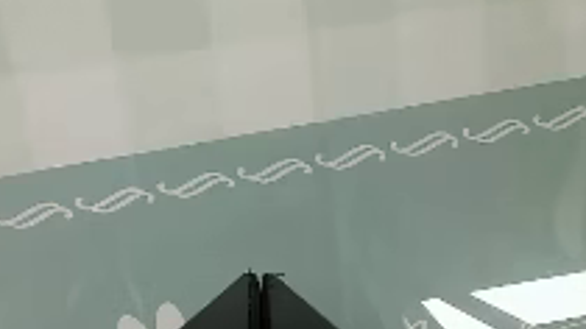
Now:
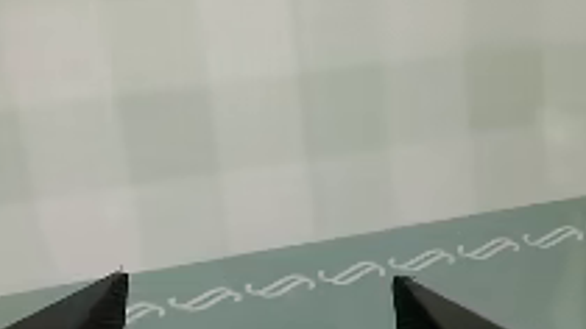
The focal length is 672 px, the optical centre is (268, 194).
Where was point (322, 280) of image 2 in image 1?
[319, 164]
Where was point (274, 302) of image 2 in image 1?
[269, 188]
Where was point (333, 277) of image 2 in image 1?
[331, 161]
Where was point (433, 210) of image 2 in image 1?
[439, 90]
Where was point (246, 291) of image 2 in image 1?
[239, 176]
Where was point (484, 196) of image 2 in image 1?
[493, 75]
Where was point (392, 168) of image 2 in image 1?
[395, 44]
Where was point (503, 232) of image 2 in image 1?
[513, 114]
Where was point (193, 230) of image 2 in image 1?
[182, 110]
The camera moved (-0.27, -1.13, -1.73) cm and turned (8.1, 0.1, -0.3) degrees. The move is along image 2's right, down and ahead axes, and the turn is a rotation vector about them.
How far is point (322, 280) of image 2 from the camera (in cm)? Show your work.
Same point in image 1: (319, 164)
Lens distortion: small
With the camera's turn undone = (319, 164) rotated by (-8.1, -0.1, 0.3) degrees = (318, 259)
Parallax in y = 259 - 280 = -21 px
Pixels from centre = 259 - 194 = 65 px
Depth = (focal length × move down - pixels from centre × move ahead) / parallax = (672 × (-1.13) - 65 × (-1.73)) / (-21) = (-759.36 - (-112.45)) / (-21) = -646.91 / (-21) = 30.8 cm
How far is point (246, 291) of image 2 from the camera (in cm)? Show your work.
Same point in image 1: (239, 176)
Lens distortion: small
With the camera's turn undone = (239, 176) rotated by (-8.1, -0.1, 0.3) degrees = (237, 271)
Parallax in y = 271 - 291 = -20 px
Pixels from centre = 271 - 194 = 77 px
Depth = (focal length × move down - pixels from centre × move ahead) / parallax = (672 × (-1.13) - 77 × (-1.73)) / (-20) = (-759.36 - (-133.21)) / (-20) = -626.15 / (-20) = 31.3 cm
